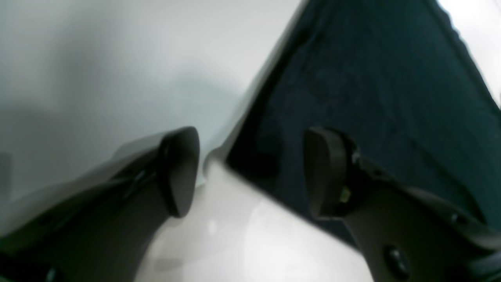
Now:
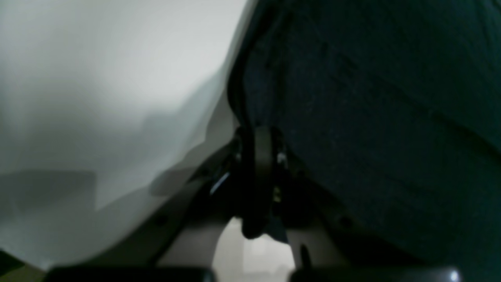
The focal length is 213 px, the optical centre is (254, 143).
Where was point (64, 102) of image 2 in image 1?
out of view
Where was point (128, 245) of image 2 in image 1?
on the gripper
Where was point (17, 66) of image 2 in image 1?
out of view
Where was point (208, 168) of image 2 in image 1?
on the gripper
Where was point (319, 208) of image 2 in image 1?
on the gripper
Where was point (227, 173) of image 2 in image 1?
on the gripper
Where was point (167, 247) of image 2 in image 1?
on the gripper
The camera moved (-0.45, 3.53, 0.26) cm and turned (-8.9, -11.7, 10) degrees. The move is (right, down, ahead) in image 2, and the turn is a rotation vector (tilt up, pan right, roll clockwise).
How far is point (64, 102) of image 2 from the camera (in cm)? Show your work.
Match in image 1: out of view, so can't triangulate
Estimated depth ≈ 11.3 cm
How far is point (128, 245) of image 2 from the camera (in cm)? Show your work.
Match in image 1: it moves with the camera, so can't triangulate
Estimated depth ≈ 5.4 cm
